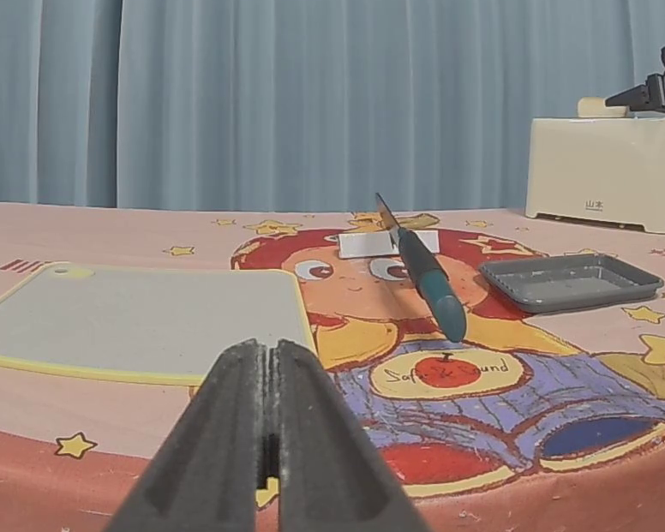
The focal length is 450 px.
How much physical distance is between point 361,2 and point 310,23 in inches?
6.22

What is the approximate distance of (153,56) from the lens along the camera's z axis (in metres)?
1.056

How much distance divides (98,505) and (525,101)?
4.593 feet

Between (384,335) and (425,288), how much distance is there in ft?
0.157

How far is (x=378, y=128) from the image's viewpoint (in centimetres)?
119.6

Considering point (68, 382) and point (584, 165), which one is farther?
point (584, 165)

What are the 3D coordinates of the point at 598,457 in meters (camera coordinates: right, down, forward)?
(0.129, 0.099, 0.209)

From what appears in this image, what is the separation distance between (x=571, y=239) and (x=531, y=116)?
834 mm

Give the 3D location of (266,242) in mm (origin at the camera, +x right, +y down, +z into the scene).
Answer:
(-82, -28, 570)

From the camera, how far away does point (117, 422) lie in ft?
0.728

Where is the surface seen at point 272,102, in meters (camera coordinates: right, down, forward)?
(-0.152, -0.426, 1.118)

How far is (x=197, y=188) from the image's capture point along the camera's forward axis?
1182mm

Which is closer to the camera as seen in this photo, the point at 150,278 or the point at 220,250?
the point at 150,278

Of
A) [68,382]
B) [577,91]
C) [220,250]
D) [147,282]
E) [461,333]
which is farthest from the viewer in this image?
[577,91]

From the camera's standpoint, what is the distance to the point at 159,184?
1.182 meters

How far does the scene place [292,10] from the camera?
1068mm

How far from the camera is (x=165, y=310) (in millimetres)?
351

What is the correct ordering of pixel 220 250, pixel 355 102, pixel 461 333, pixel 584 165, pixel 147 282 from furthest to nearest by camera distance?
pixel 355 102 > pixel 584 165 > pixel 220 250 > pixel 147 282 > pixel 461 333

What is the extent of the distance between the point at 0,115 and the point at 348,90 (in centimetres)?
104.1

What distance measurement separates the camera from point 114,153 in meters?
1.131

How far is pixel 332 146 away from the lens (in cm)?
119.2

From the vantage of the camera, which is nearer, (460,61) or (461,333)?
(461,333)

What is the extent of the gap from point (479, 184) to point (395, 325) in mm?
1028
